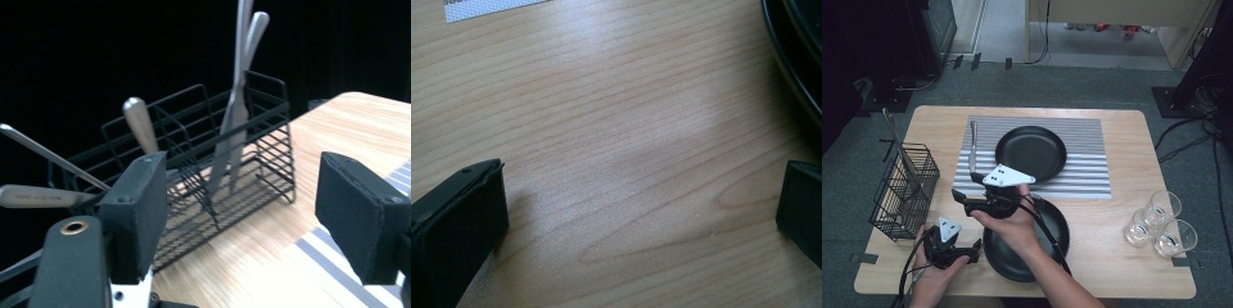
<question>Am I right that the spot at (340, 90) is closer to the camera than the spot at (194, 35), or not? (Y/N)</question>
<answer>N</answer>
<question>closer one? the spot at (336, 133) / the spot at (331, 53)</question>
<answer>The spot at (336, 133), by the look of it.</answer>
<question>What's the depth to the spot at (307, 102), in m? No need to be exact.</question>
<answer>It's roughly 1.4 metres from the lens.</answer>
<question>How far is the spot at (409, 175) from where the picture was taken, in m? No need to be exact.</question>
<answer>0.3 metres, roughly.</answer>
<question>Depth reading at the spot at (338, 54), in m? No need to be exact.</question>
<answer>That's 1.3 metres.</answer>
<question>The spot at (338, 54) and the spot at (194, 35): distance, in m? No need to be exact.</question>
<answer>My estimate is 0.7 metres.</answer>
